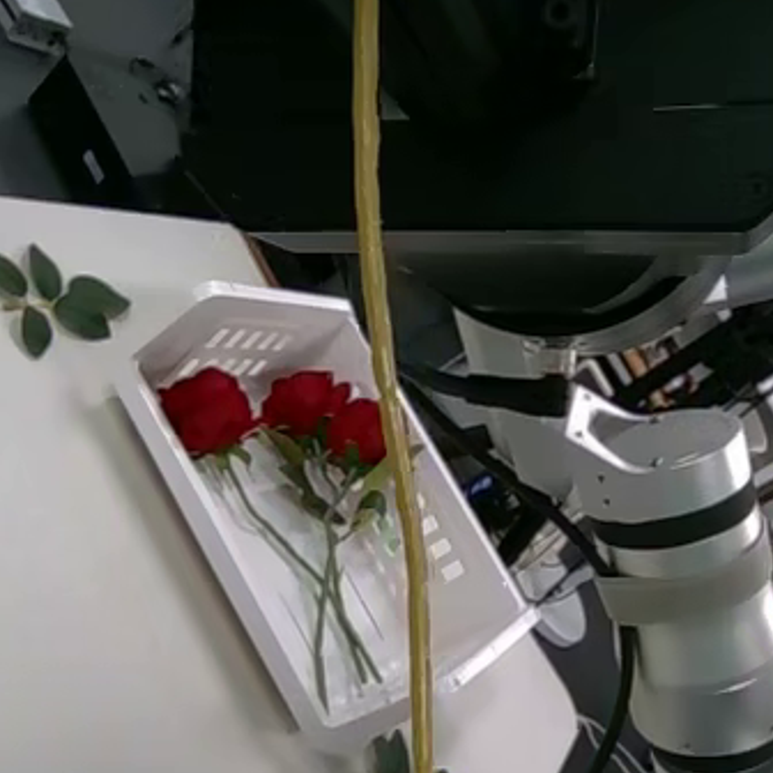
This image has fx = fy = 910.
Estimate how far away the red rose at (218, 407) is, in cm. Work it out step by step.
Real size ≈ 6.2 cm
Opposite edges: (175, 429), (245, 394)
Size in pixels = √((245 - 175)² + (429 - 394)²) = 78 px
Depth = focal length · real size / size in pixels = 910 · 6.2 / 78 = 72.3 cm
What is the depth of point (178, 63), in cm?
300.1
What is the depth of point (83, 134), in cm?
215.5
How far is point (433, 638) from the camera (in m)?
0.884
